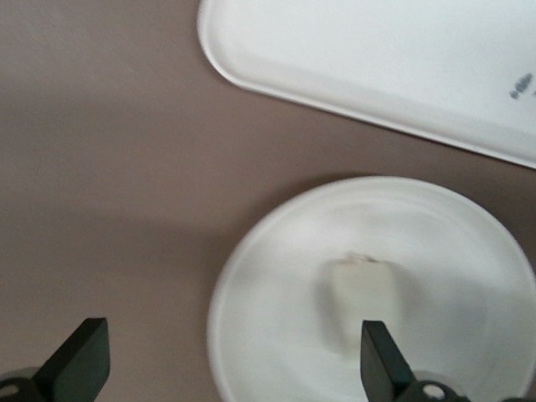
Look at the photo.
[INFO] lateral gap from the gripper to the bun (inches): right 3
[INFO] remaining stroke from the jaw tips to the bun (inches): 4
